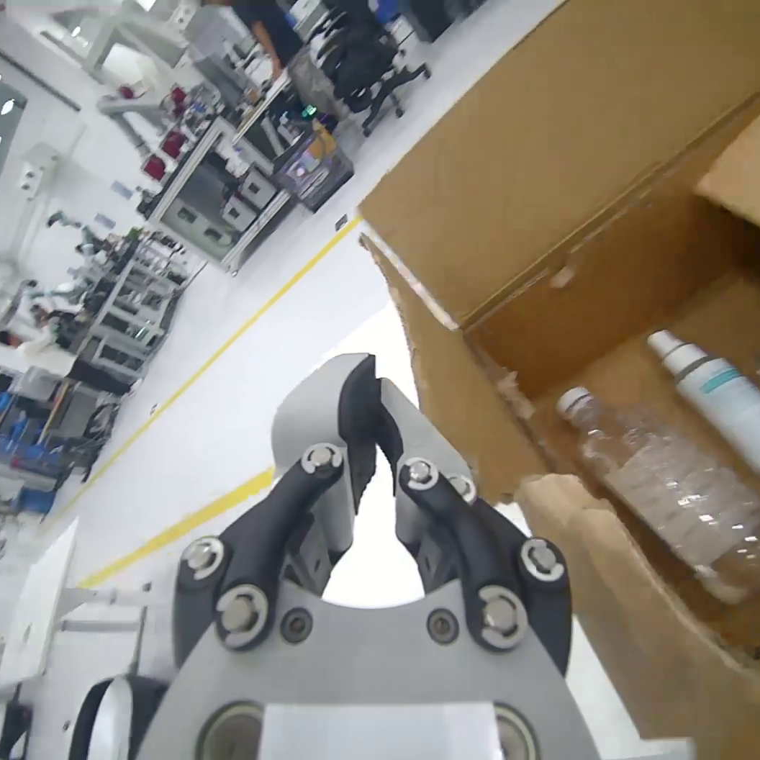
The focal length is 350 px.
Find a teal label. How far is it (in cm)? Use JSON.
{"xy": [720, 381], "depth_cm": 24.7}
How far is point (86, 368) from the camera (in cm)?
408.5
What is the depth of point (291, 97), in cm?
268.6
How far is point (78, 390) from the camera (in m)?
4.544
